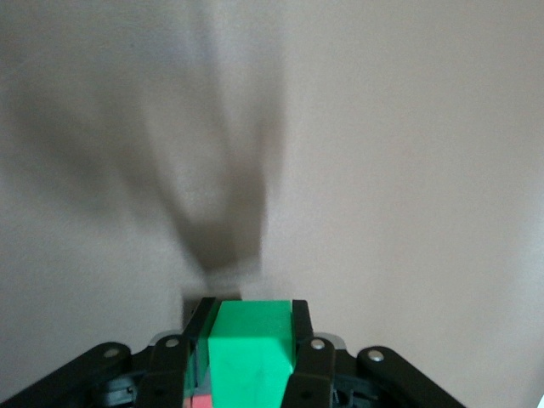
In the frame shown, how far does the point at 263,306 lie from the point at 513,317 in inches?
9.96

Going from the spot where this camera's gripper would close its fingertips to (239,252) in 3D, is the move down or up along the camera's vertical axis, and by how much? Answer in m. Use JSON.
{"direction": "up", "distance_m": 0.035}

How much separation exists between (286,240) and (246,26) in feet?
0.39

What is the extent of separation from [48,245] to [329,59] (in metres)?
0.17

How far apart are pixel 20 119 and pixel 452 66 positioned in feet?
0.72

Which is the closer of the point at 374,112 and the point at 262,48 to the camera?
the point at 262,48

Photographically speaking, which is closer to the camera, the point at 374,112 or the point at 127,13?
the point at 127,13

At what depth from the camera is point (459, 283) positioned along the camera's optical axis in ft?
0.84

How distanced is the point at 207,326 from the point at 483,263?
220 millimetres

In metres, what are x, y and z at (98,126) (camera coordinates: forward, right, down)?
(0.154, -0.083, -0.038)

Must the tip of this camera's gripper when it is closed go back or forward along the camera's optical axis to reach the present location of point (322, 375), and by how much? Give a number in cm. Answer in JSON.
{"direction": "back", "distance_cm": 7.0}

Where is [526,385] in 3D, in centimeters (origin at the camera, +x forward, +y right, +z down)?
(33.5, 25.8, 18.2)

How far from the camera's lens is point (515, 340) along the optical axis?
0.30 m

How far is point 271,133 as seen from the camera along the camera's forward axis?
0.17 metres

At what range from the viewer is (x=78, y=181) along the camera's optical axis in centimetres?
16.2

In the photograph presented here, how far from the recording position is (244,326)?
5.86 inches

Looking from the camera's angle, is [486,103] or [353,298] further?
[353,298]

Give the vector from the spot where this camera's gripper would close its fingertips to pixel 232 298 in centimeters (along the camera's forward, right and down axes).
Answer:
(4.7, -1.7, -0.4)

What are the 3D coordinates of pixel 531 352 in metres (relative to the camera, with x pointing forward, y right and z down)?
(0.315, 0.247, 0.139)

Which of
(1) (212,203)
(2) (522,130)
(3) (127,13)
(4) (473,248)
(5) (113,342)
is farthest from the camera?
(4) (473,248)

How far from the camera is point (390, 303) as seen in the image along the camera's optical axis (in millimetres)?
247

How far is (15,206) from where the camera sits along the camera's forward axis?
15.9cm

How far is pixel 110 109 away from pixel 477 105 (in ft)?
0.67

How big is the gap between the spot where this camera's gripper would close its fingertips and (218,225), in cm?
6.2

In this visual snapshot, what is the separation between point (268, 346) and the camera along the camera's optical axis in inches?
5.50

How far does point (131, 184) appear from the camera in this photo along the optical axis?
16.8 cm

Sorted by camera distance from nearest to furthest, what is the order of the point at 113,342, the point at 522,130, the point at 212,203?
the point at 113,342 → the point at 212,203 → the point at 522,130
